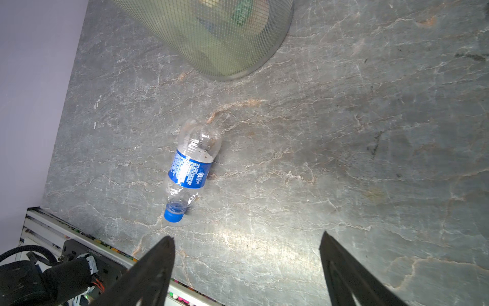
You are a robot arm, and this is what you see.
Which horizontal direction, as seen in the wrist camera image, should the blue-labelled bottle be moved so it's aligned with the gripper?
Right.

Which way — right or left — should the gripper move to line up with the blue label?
Left.

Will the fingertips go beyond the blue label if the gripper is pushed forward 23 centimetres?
Yes.

